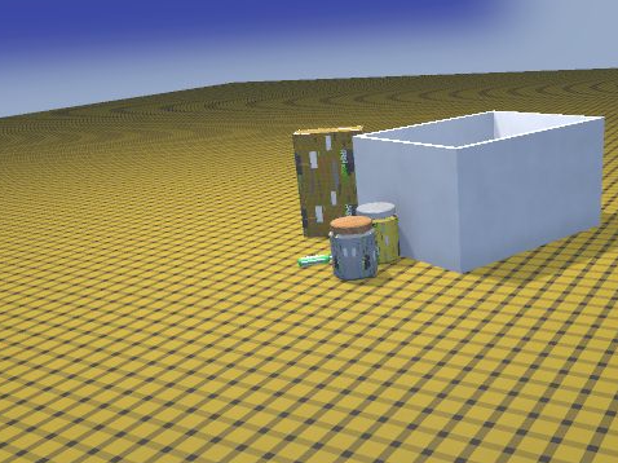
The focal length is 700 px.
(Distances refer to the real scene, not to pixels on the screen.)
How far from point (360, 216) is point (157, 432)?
1.947ft

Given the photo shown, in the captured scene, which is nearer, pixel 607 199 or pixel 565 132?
pixel 565 132

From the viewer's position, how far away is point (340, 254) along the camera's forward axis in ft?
4.045

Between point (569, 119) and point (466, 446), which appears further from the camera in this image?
point (569, 119)

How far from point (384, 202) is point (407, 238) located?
89mm

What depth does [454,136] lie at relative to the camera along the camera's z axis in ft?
5.054

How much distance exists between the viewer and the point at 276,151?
2.762 metres

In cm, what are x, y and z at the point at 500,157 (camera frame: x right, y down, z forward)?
(33.7, -13.1, 122.0)

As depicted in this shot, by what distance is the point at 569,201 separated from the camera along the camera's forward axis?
1344 mm

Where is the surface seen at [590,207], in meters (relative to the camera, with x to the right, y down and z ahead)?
(0.570, -0.050, 1.383)

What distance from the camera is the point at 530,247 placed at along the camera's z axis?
130.6 cm

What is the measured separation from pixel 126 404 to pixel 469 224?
643 millimetres

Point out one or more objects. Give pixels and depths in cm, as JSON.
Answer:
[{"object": "box", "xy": [325, 176], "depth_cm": 150.3}, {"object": "jar", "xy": [383, 229], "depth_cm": 129.1}]

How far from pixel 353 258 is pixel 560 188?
437mm

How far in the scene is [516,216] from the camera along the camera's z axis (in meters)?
1.269

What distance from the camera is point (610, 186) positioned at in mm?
1717

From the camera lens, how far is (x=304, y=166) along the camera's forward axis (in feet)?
4.935
